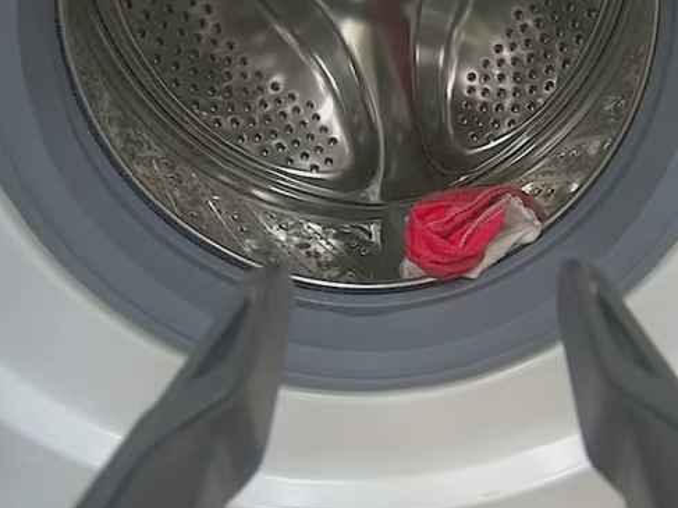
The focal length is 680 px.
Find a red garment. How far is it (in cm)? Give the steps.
Location: (455, 219)
Edge pixels: (444, 191), (485, 247)
Size in the image = √((485 - 444)² + (247 - 191)²) = 69 px
True size ≈ 4.0 cm
Distance = focal length × true size / size in the image = 680 × 4.0 / 69 = 39.4 cm
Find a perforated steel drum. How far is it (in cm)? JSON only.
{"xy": [357, 6], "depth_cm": 59.6}
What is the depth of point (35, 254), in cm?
29.1
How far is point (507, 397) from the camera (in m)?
0.36
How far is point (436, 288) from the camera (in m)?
0.38
